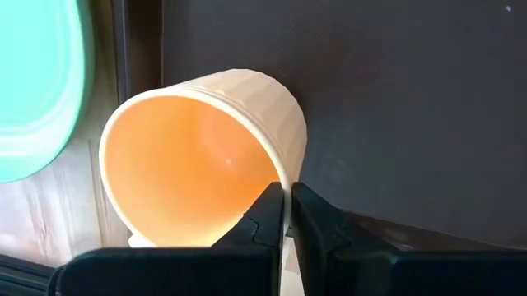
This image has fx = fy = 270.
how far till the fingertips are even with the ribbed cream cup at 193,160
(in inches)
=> 2.5 in
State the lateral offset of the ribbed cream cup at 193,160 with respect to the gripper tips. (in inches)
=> left 2.2 in
